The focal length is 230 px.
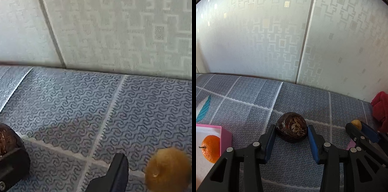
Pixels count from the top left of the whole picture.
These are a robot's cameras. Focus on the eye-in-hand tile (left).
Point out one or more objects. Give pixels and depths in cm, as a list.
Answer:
- small yellow-brown fruit (168, 172): 10.9 cm

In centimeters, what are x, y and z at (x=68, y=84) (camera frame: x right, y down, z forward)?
(-2.5, -1.0, 20.5)

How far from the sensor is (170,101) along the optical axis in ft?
0.541

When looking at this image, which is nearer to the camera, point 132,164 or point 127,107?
point 132,164

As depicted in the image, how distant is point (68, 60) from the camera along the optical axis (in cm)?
22.2

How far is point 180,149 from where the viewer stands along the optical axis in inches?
5.38

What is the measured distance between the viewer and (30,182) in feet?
0.490

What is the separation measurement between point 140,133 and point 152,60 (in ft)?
0.208

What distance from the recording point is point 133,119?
0.535 ft

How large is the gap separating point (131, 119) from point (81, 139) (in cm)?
4.0

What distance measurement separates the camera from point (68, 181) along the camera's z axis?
0.472ft

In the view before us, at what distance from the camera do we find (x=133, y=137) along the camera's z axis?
15.3cm

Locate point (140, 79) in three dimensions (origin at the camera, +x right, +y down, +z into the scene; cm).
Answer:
(3.8, -1.4, 18.8)

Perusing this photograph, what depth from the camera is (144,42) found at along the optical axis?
17.1cm

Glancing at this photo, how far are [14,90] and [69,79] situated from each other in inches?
2.38

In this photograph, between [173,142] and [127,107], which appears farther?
[127,107]

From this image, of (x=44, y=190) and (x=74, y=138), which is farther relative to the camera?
(x=74, y=138)

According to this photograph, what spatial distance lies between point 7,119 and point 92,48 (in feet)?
0.328
